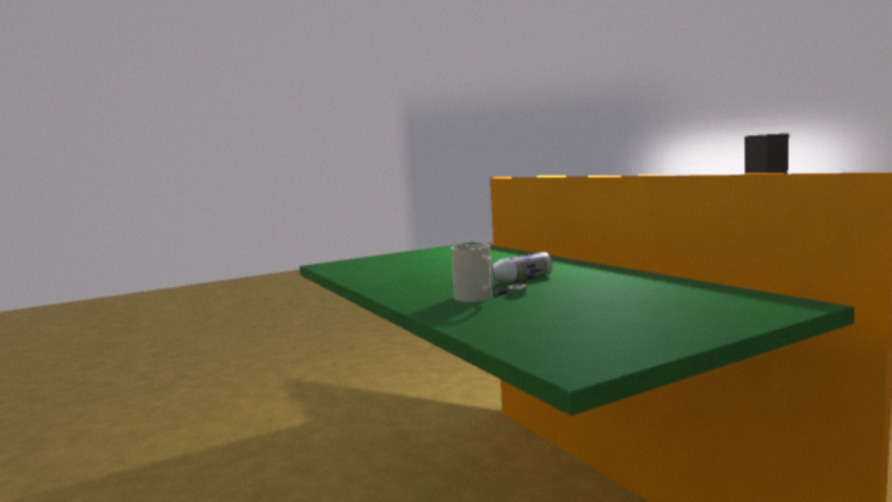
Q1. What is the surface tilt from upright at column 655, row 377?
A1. 0 degrees

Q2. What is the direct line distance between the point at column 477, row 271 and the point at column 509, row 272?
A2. 0.150 metres

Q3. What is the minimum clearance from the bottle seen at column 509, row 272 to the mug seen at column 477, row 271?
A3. 0.044 metres

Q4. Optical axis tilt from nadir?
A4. 81 degrees

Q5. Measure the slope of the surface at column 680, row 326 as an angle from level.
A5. 0 degrees

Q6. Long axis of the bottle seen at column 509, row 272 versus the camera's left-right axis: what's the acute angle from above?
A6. 31 degrees

